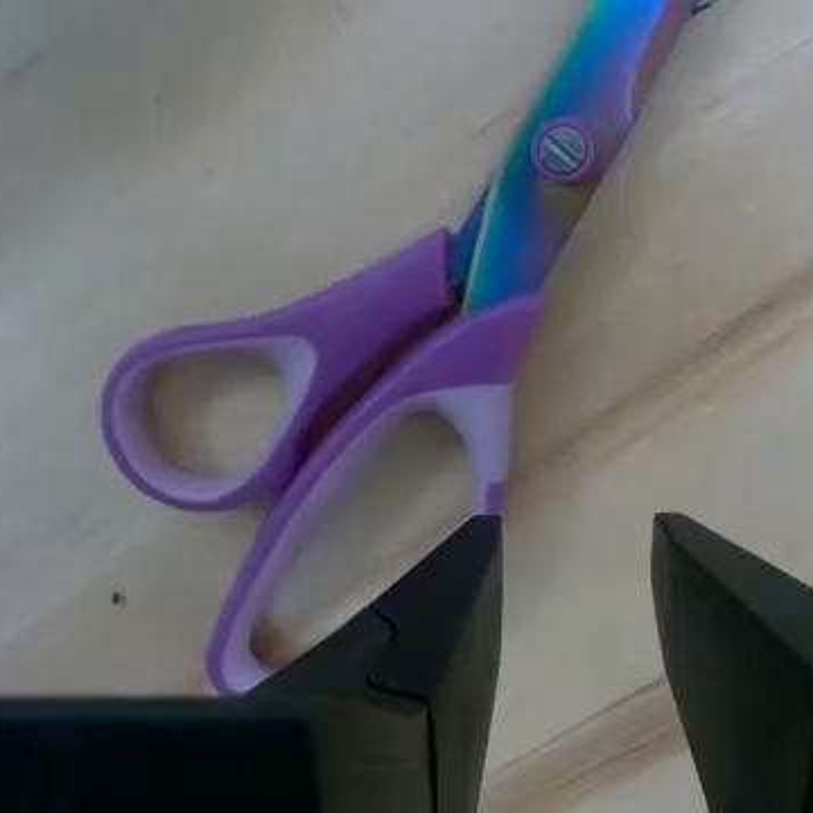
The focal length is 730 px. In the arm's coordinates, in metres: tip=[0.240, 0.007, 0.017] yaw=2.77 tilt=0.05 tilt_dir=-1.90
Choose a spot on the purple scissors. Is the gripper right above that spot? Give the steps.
Purple scissors: at (380, 373)
Spot straight below the gripper: (568, 465)
Gap right in the picture ~ -0.032 m
Gap up in the picture ~ 0.020 m
Picture right, in the arm's axes = (cos(yaw), sin(yaw)) = (cos(2.77), sin(2.77)) = (-0.932, 0.363)
Picture up, in the arm's axes = (-sin(yaw), cos(yaw)) = (-0.363, -0.932)
Move = gap right * picture right + gap up * picture up = -0.032 * (-0.932, 0.363) + 0.020 * (-0.363, -0.932) = (0.023, -0.030) m
New position = tip + move = (0.240, 0.007) + (0.023, -0.030) = (0.263, -0.023) m
Distance to move = sqrt(0.023**2 + (-0.030)**2) = 0.038 m
Lined up (within 0.02 m)? 0.038 >= 0.02, so no
